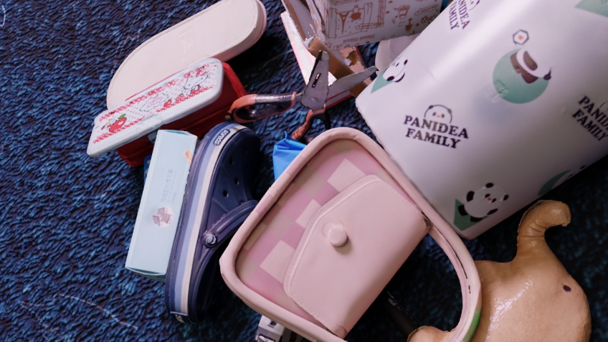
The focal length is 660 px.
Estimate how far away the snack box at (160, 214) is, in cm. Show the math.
Edge pixels: (178, 130), (144, 275)
Real span across the line of sight ~ 18.0 cm
Apparent span = sqrt((178 - 144)**2 + (275 - 130)**2) = 149 px
Depth = focal length * real span / apparent span = 660 * 18.0 / 149 = 79.7 cm
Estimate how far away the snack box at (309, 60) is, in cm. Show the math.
Edge pixels: (280, 14), (347, 98)
Real span across the line of sight ~ 13.6 cm
Apparent span = sqrt((347 - 280)**2 + (98 - 14)**2) = 107 px
Depth = focal length * real span / apparent span = 660 * 13.6 / 107 = 83.9 cm
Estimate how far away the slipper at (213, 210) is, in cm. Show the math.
Edge pixels: (237, 123), (192, 322)
Real span across the line of sight ~ 24.1 cm
Apparent span = sqrt((237 - 192)**2 + (322 - 123)**2) = 204 px
Depth = focal length * real span / apparent span = 660 * 24.1 / 204 = 78.0 cm
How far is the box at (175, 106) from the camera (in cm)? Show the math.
Edge pixels: (89, 156), (238, 77)
Real span across the line of sight ~ 21.5 cm
Apparent span = sqrt((238 - 89)**2 + (156 - 77)**2) = 169 px
Depth = focal length * real span / apparent span = 660 * 21.5 / 169 = 84.0 cm
